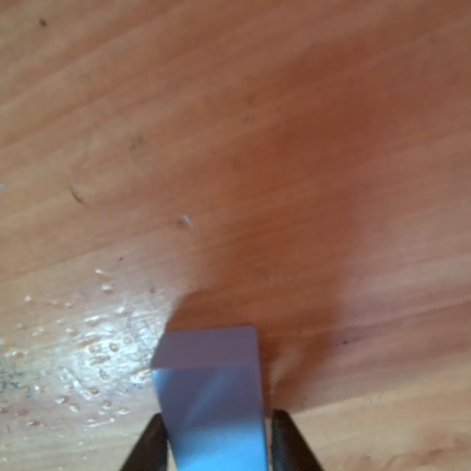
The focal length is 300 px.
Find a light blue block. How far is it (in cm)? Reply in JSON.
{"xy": [207, 381], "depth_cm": 7.9}
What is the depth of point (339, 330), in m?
0.088
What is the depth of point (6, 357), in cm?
10.2
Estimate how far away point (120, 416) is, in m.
0.108
